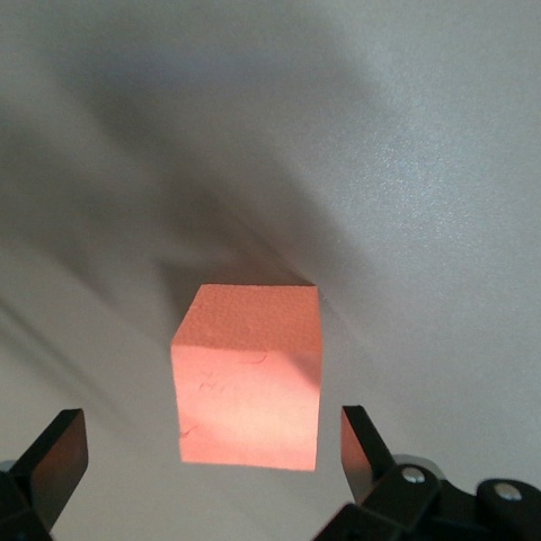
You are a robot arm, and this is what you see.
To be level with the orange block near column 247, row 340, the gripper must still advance 1.6 cm.
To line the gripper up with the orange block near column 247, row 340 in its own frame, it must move 3.0 cm up.
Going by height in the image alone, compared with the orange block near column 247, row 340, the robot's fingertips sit lower.
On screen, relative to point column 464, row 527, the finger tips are higher.
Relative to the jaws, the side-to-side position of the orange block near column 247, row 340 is 1.2 cm to the right.
